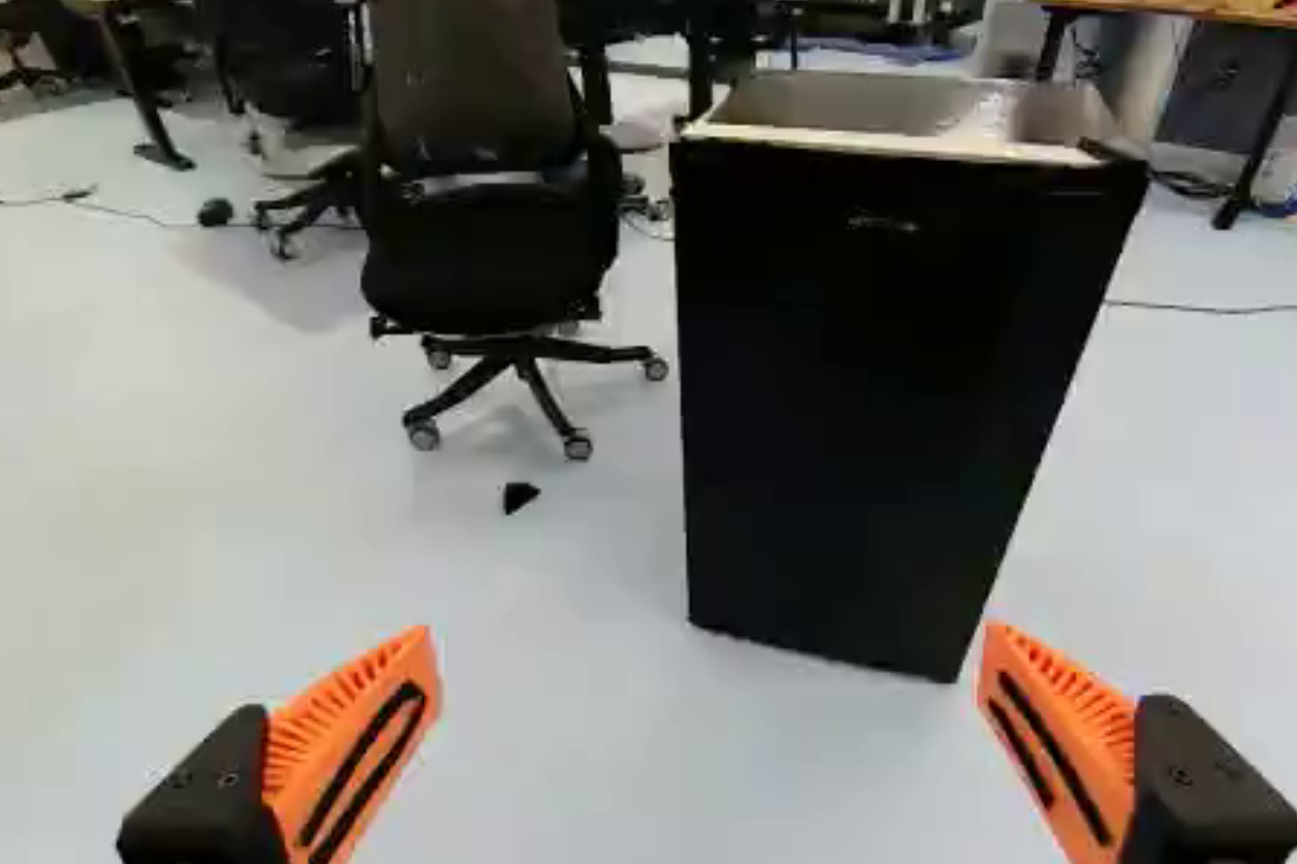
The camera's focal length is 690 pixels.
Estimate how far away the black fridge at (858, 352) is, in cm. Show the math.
Real size ≈ 44.9 cm
Endpoints: (679, 313), (1065, 397)
Size in the image = √((1065 - 679)² + (397 - 313)²) = 395 px
Depth = focal length × real size / size in the image = 690 × 44.9 / 395 = 78.4 cm
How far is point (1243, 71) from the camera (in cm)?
266.9
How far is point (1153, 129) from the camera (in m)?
3.01
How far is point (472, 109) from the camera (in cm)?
131.0
